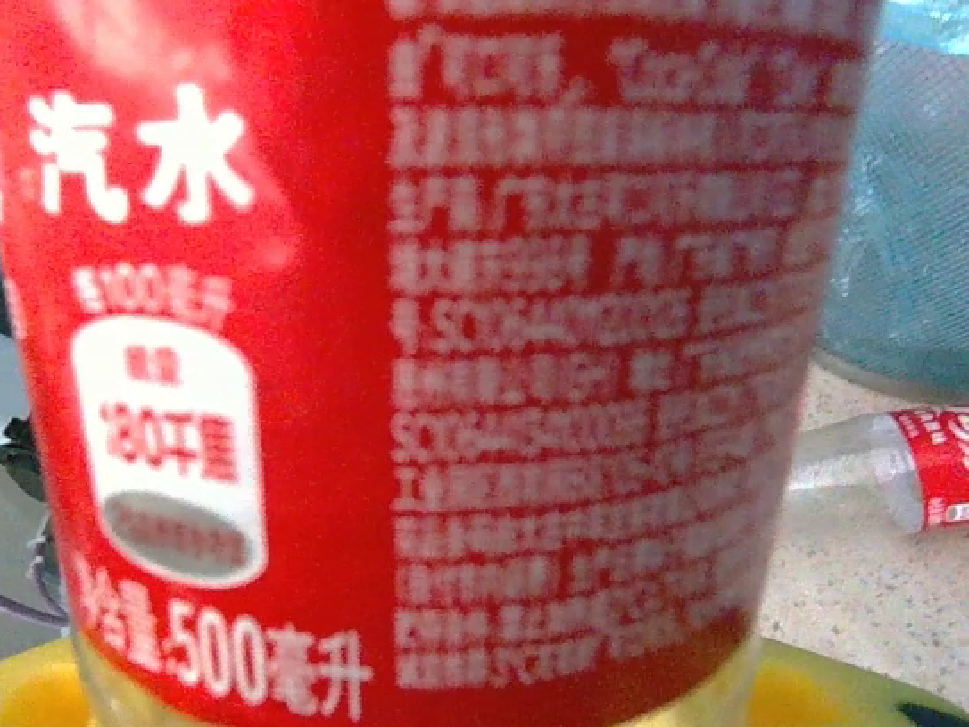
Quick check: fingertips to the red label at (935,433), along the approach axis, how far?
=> 207 millimetres.
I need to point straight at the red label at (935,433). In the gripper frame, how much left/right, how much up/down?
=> Right 245 millimetres and down 94 millimetres.
